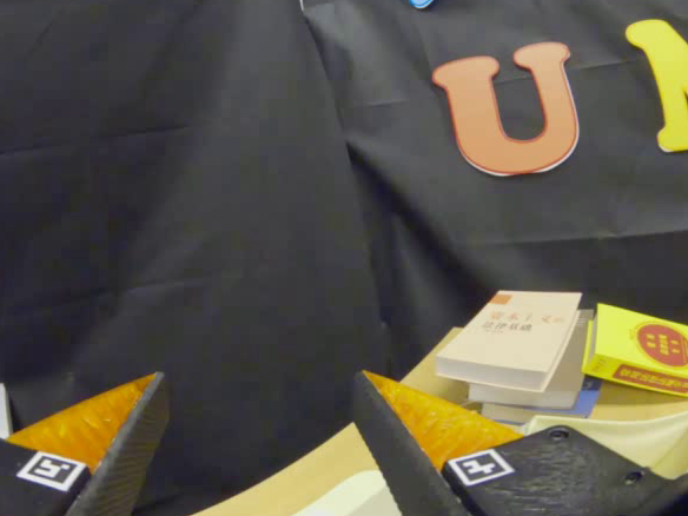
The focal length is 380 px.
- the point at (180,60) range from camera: 69.1 centimeters.
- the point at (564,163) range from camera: 70.2 centimeters.
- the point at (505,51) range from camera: 69.1 centimeters.
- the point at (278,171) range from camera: 87.7 centimeters.
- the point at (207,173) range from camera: 77.7 centimeters.
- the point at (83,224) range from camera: 62.9 centimeters.
